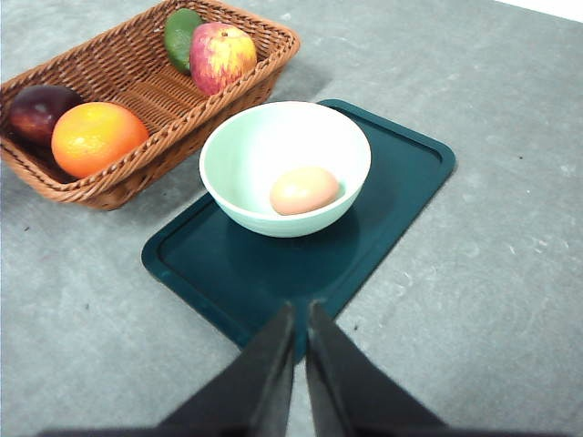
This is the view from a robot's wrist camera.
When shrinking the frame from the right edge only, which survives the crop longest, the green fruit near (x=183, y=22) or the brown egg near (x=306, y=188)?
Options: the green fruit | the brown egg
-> the green fruit
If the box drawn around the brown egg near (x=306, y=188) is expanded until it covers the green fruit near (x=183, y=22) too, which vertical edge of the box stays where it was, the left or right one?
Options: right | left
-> right
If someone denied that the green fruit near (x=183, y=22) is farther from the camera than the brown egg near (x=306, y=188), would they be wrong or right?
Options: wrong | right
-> wrong
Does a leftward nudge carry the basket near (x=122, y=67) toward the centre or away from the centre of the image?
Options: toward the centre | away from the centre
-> away from the centre
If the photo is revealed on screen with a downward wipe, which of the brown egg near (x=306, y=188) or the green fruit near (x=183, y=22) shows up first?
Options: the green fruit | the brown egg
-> the green fruit
